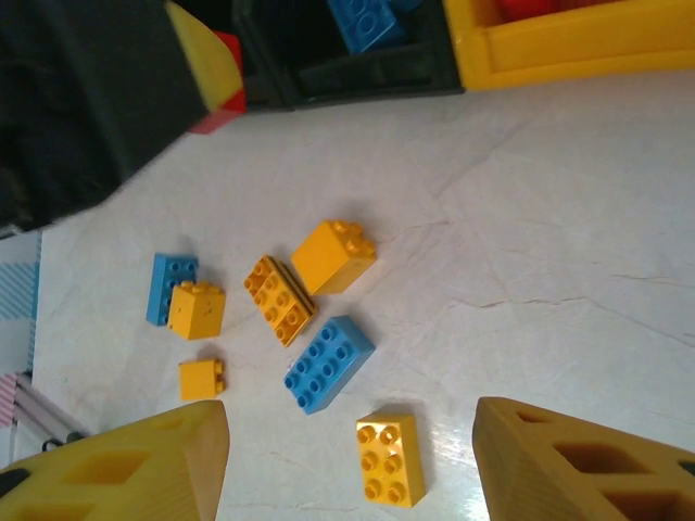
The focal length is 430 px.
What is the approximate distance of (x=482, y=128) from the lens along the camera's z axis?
9.42 inches

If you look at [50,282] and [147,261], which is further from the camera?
[50,282]

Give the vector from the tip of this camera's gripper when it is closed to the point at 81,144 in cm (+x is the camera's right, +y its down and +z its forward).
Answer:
(-7.9, -7.0, 3.3)

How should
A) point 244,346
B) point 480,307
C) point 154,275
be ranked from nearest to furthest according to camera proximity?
point 480,307 → point 244,346 → point 154,275

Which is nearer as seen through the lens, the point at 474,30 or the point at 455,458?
the point at 474,30

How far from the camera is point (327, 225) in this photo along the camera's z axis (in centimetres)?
26.4

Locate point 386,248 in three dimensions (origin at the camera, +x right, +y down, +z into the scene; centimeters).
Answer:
(2.8, -0.9, 27.5)

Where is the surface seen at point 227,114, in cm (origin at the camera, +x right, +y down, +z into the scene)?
(-4.6, -5.9, 17.0)

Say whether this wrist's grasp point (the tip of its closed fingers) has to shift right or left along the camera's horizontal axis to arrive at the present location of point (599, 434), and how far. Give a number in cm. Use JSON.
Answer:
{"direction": "right", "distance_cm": 4.2}

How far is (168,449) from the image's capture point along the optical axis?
2.71 inches

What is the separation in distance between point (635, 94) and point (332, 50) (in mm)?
186

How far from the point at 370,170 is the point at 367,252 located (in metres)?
0.056

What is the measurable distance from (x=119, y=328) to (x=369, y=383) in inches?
13.19

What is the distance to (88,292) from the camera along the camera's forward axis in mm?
528

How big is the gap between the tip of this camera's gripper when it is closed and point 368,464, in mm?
183

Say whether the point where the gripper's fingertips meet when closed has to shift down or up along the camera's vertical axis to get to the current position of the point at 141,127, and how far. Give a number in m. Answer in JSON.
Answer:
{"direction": "up", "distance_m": 0.076}

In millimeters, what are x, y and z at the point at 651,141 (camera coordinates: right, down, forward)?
(141, -55, 193)

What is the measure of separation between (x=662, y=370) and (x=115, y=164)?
23.3 centimetres

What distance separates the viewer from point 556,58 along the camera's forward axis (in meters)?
0.184

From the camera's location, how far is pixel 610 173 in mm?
202

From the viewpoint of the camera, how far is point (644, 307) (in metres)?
0.192

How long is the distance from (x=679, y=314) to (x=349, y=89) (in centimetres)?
20.3

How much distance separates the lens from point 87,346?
52.6 cm

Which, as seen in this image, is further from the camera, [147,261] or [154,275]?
[147,261]

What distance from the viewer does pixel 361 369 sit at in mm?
284

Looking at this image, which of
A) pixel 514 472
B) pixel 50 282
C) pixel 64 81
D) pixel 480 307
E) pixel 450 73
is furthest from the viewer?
pixel 50 282
